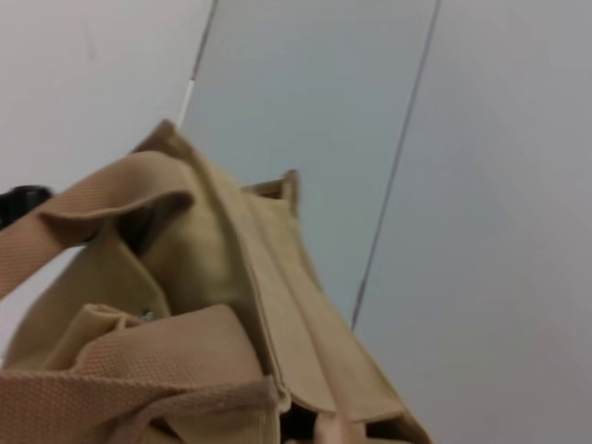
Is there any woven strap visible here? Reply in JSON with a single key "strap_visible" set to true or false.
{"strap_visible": true}

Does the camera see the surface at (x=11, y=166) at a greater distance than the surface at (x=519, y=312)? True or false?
true

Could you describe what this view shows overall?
A tan fabric item that looks like a bag, with wide woven straps, fills the lower left of the view. Behind it are plain, pale grey panels separated by thin dark seams. The picture is slightly blurry and tilted.

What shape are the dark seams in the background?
They are thin, nearly straight lines that run at a slant.

